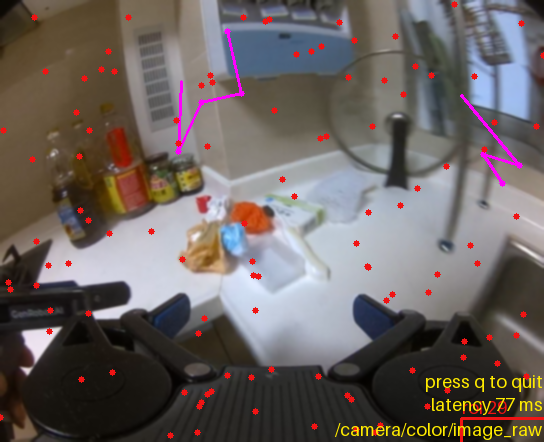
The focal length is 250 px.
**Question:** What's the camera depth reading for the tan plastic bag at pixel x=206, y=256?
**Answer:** Depth: 33.6 cm.

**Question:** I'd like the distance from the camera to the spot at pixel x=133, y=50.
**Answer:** Around 44.3 cm.

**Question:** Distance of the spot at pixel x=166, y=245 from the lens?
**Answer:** Looks like 43.7 cm.

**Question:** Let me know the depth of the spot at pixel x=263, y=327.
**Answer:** It's about 26.9 cm away.

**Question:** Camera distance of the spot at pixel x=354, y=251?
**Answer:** Roughly 36.0 cm from the viewpoint.

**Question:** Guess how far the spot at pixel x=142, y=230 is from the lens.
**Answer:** The spot at pixel x=142, y=230 sits about 50.3 cm away.

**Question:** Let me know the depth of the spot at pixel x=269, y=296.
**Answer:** About 30.8 cm from the camera.

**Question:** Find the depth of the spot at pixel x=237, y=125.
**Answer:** Estimated at 46.1 cm.

